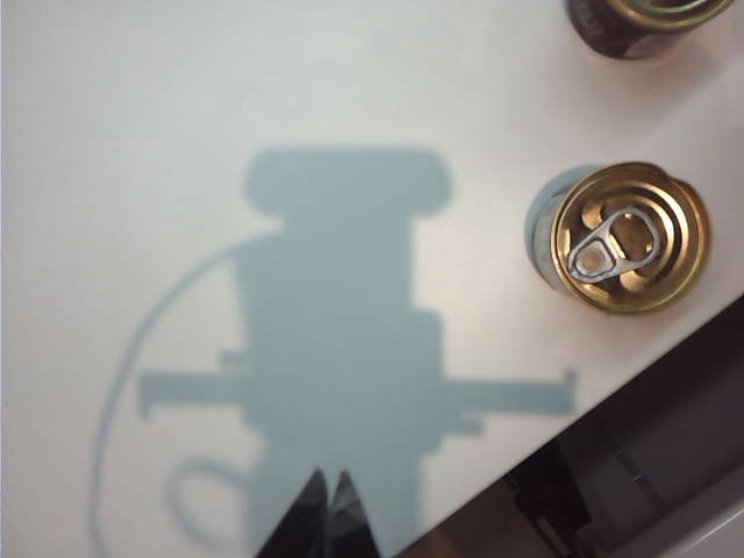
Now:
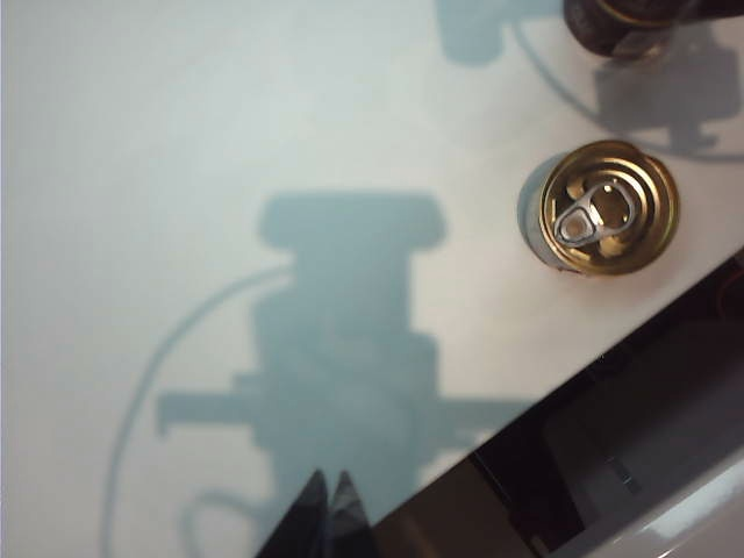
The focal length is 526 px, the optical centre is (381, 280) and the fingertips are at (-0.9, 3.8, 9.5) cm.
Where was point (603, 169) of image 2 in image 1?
[623, 194]
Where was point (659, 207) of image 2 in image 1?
[687, 237]
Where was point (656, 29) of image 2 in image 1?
[675, 32]
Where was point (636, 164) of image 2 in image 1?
[662, 189]
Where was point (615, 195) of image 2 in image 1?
[637, 223]
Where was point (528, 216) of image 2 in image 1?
[537, 242]
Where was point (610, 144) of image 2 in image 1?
[632, 166]
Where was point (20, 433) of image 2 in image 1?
out of view
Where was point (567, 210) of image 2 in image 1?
[583, 242]
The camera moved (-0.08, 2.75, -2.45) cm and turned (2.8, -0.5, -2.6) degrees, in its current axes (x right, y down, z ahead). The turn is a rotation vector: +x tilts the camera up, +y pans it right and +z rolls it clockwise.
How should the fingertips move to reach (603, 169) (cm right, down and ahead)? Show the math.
Match in image 1: (623, 194)
Lens distortion: small
With the camera's turn undone = (623, 194) rotated by (-2.8, 0.5, 2.6) degrees = (630, 231)
Parallax in y = 231 - 169 = 62 px
Pixels from centre = 231 - 280 = -49 px
Depth = (focal length * move down - pixels from centre * move ahead) / parallax = (526 * 2.75 - (-49) * (-2.45)) / 62 = (1446.5 - 120.05) / 62 = 1326.45 / 62 = 21.4 cm
Right of the camera = (x - centre x) * depth / focal length = (603 - 381) * 21.4 / 526 = 9.0 cm
Down from the camera = (y - centre y) * depth / focal length = (169 - 280) * 21.4 / 526 = -4.5 cm
Offset = (right, down, depth) - fingertips = (9.0, -4.5, 21.4) - (-0.9, 3.8, 9.5) = (9.9, -8.3, 11.9) cm
If I closed now, would that point be between the fingertips? no
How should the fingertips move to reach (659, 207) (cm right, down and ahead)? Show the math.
Match in image 1: (687, 237)
Lens distortion: small
With the camera's turn undone = (687, 237) rotated by (-2.8, 0.5, 2.6) degrees = (694, 277)
Parallax in y = 277 - 207 = 70 px
Pixels from centre = 277 - 280 = -3 px
Depth = (focal length * move down - pixels from centre * move ahead) / parallax = (526 * 2.75 - (-3) * (-2.45)) / 70 = (1446.5 - 7.35) / 70 = 1439.15 / 70 = 20.6 cm
Right of the camera = (x - centre x) * depth / focal length = (659 - 381) * 20.6 / 526 = 10.9 cm
Down from the camera = (y - centre y) * depth / focal length = (207 - 280) * 20.6 / 526 = -2.9 cm
Offset = (right, down, depth) - fingertips = (10.9, -2.9, 20.6) - (-0.9, 3.8, 9.5) = (11.8, -6.7, 11.1) cm
If I closed now, would that point be between the fingertips? no
